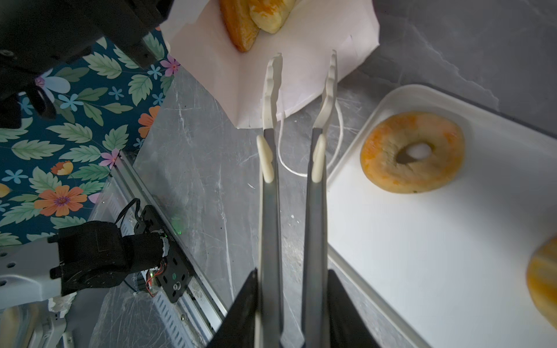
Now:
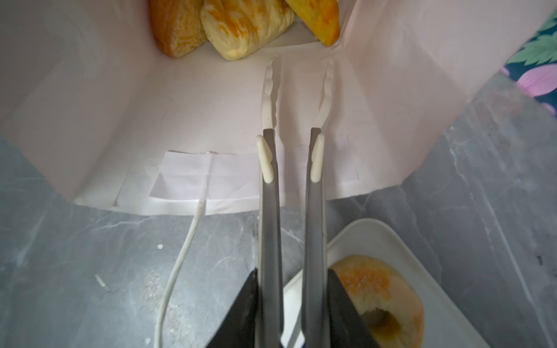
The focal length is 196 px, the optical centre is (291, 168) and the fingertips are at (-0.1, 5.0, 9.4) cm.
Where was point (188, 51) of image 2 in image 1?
[252, 43]
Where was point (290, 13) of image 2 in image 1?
out of view
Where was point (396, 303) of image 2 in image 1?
[425, 129]
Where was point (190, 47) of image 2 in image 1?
[252, 40]
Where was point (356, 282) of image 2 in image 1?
[388, 129]
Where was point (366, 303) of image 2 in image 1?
[398, 139]
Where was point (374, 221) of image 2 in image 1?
[405, 87]
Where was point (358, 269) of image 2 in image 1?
[388, 120]
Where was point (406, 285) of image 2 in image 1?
[435, 116]
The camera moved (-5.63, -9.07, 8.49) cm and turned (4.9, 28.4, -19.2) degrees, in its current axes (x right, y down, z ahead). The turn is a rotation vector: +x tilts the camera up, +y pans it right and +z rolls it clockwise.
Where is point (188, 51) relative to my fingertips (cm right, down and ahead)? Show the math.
In image 1: (252, 43)
Lens distortion: small, but non-square pixels can throw off triangulation
Depth ≈ 19.5 cm
Right of the camera ≈ -10.3 cm
Down from the camera ≈ -10.9 cm
Offset = (right, down, depth) - fingertips = (-10.3, -10.9, 19.5) - (-0.1, 5.0, 9.4) = (-10.2, -15.9, 10.1) cm
Is that point where the fingertips would close? no
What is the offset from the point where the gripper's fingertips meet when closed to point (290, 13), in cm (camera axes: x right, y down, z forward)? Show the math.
In image 1: out of view, so can't triangulate
Depth ≈ 20.9 cm
Right of the camera ≈ -0.2 cm
Down from the camera ≈ -15.6 cm
Offset = (right, down, depth) - fingertips = (-0.2, -15.6, 20.9) - (-0.1, 5.0, 9.4) = (-0.1, -20.6, 11.5) cm
Is that point where the fingertips would close? no
